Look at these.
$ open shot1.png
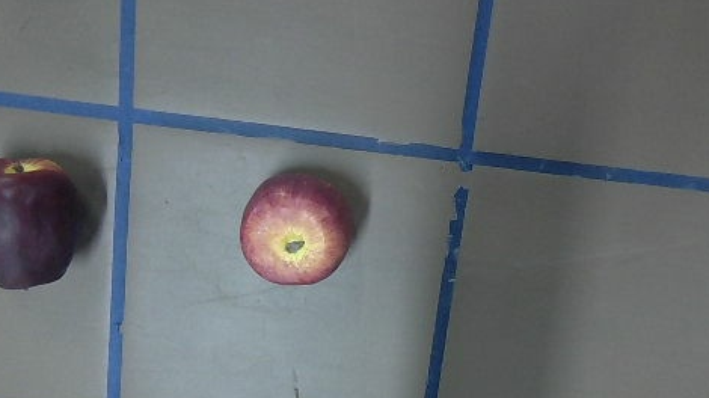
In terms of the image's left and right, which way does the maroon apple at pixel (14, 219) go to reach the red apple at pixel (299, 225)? right
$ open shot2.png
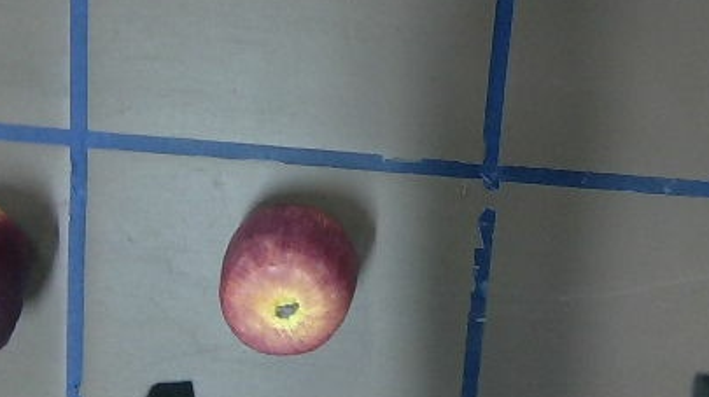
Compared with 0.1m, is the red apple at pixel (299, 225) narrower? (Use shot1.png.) yep
